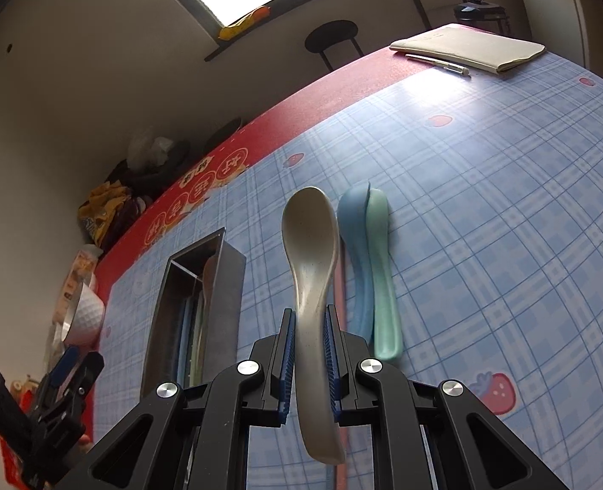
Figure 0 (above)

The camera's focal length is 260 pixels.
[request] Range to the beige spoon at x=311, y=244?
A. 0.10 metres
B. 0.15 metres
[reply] B
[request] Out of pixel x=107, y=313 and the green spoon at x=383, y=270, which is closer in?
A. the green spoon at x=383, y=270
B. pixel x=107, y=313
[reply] A
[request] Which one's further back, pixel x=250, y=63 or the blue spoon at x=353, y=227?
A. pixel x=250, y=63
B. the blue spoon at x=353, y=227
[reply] A
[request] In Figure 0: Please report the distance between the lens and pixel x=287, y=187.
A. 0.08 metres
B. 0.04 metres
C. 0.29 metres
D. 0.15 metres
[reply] C
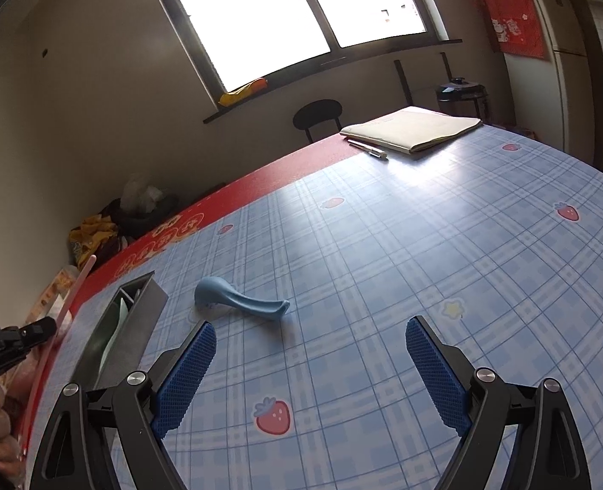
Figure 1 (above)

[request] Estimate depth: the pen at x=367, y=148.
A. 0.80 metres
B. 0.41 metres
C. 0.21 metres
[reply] B
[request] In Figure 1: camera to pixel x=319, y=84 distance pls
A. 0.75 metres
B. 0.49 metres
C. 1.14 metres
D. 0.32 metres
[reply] C
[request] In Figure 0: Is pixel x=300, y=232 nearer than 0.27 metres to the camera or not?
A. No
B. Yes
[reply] B
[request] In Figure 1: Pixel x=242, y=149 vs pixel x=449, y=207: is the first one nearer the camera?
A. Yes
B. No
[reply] B
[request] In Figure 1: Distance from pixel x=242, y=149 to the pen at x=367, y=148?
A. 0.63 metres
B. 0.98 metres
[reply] B
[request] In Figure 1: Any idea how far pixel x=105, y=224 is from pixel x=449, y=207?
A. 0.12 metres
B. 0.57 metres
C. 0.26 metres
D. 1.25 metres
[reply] D
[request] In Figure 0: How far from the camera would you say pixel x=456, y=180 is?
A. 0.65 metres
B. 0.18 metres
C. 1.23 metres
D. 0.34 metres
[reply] B
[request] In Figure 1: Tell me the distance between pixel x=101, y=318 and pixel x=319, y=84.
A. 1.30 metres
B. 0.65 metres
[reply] A
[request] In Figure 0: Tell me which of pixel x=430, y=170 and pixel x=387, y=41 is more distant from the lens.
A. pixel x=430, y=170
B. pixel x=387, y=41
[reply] B
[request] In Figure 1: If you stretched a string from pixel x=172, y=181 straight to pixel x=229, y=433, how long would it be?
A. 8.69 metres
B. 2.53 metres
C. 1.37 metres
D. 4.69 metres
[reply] C
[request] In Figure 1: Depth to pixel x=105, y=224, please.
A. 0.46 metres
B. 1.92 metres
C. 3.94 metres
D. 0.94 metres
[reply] D
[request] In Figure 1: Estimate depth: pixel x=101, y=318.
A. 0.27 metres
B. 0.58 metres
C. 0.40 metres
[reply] A
